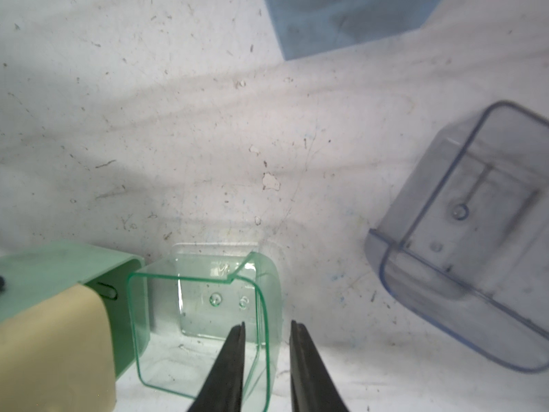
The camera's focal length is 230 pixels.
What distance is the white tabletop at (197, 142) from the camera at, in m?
0.110 m

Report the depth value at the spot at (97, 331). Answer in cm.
7.9 cm

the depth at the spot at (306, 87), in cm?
9.9 cm

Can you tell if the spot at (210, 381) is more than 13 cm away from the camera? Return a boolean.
false

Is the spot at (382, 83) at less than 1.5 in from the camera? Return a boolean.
false

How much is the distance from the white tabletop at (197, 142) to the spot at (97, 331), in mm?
80 mm

